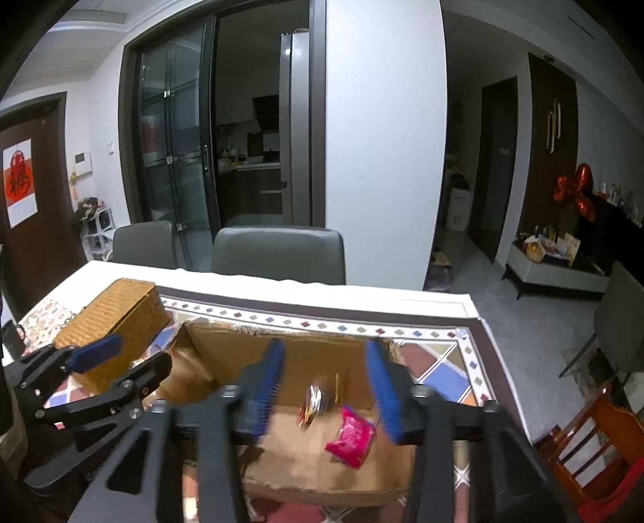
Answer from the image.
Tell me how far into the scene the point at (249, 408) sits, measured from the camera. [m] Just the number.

0.08

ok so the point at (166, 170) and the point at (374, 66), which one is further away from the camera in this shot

point at (166, 170)

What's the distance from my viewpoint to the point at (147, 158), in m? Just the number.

1.34

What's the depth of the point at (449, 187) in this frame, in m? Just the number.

2.99

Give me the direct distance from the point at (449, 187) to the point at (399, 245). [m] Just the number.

2.39

